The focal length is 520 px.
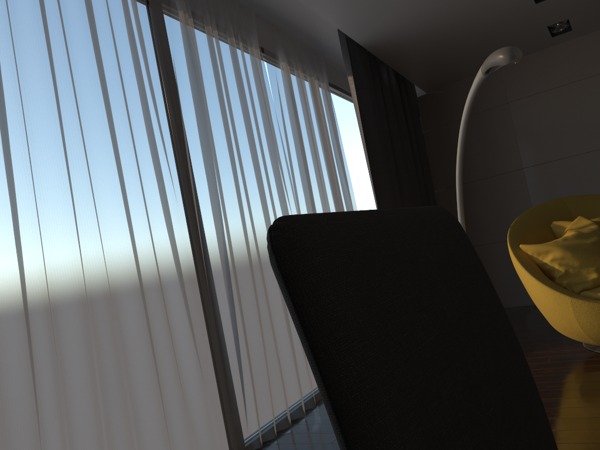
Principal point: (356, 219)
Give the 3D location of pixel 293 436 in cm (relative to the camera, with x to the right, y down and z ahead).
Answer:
(-34, 118, 282)

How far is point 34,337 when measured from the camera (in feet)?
5.80

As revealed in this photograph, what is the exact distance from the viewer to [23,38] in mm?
1971

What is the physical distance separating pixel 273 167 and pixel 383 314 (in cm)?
311

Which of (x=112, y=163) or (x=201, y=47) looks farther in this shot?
(x=201, y=47)

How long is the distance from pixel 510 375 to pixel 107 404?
189 cm

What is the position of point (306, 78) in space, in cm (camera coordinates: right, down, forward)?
(-41, -116, 423)

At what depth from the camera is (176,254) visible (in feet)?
7.80

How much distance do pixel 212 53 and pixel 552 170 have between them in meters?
3.54

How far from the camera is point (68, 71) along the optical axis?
208 cm

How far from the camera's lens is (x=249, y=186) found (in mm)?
3170

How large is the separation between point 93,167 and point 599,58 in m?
4.57

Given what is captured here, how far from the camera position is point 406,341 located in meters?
0.37

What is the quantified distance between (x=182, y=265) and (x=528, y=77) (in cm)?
410

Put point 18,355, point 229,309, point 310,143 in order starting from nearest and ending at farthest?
point 18,355, point 229,309, point 310,143

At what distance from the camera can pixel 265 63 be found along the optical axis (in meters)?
3.85

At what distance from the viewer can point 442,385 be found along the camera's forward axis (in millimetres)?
390

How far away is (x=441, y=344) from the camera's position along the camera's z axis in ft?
1.37

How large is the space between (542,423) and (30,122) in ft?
6.78

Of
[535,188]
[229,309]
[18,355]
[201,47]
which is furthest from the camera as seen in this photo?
[535,188]

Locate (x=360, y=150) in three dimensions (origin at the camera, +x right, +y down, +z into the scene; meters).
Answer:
(0.03, -0.71, 5.24)

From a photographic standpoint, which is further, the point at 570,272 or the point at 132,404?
the point at 570,272

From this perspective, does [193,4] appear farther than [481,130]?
No
